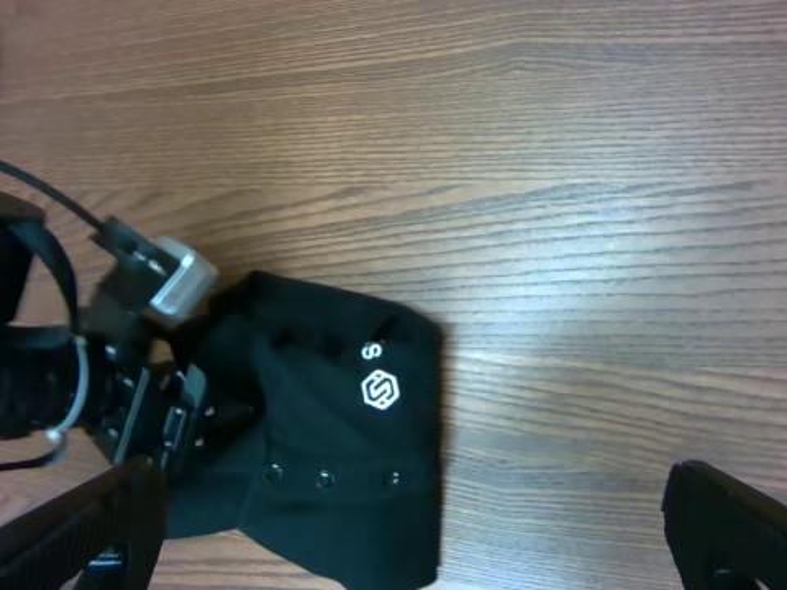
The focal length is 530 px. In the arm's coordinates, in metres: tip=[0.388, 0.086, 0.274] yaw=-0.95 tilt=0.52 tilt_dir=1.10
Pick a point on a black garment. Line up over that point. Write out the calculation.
Black garment: at (318, 482)
Spot straight below the gripper: (521, 356)
Gap right in the image ~ -0.138 m
Gap up in the image ~ -0.091 m
Image right, in the arm's axes = (cos(yaw), sin(yaw)) = (cos(-0.95), sin(-0.95)) = (0.582, -0.813)
Image up, in the arm's axes = (-sin(yaw), cos(yaw)) = (0.813, 0.582)
Move = gap right * image right + gap up * image up = -0.138 * (0.582, -0.813) + (-0.091) * (0.813, 0.582) = (-0.154, 0.059) m
Target = tip + move = (0.388, 0.086) + (-0.154, 0.059) = (0.234, 0.145) m
Length of the move = sqrt((-0.154)**2 + 0.059**2) = 0.165 m
Lined up before moving (within 0.02 m)? 0.165 >= 0.02, so no
